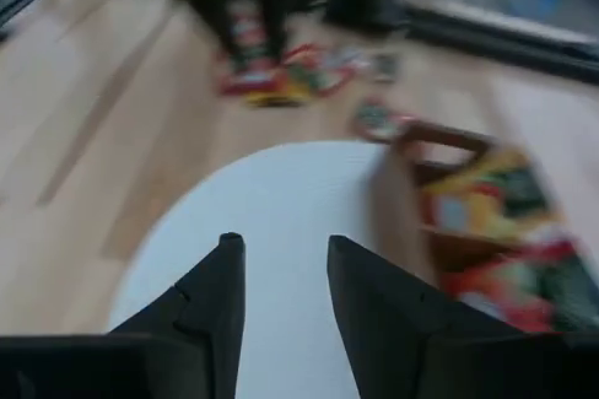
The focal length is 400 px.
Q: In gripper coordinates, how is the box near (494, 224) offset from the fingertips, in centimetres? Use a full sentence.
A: The gripper should go 14.2 cm to the right, 5.6 cm down and 12.7 cm forward.
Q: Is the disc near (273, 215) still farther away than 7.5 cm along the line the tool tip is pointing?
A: yes
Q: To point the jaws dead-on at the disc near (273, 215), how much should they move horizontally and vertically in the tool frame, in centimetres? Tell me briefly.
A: Go 0.5 cm to the right and 6.3 cm down.
